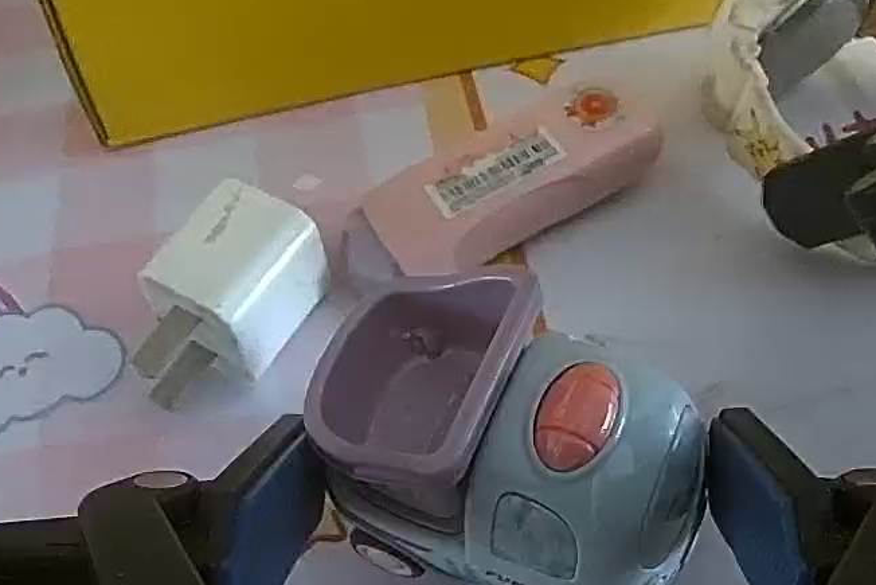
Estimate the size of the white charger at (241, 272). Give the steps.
Actual size ≈ 4.5 cm
Edge pixels: (152, 385), (295, 205)
Size in the image = √((295 − 152)² + (385 − 205)²) = 230 px
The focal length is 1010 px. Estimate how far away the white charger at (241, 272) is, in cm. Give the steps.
Distance from the camera = focal length × actual size ÷ size in the image = 1010 × 4.5 ÷ 230 = 19.8 cm
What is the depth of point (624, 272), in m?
0.21
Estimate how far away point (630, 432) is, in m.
0.13
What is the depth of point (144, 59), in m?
0.22
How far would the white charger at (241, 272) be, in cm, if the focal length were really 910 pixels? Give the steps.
Distance from the camera = focal length × actual size ÷ size in the image = 910 × 4.5 ÷ 230 = 17.8 cm
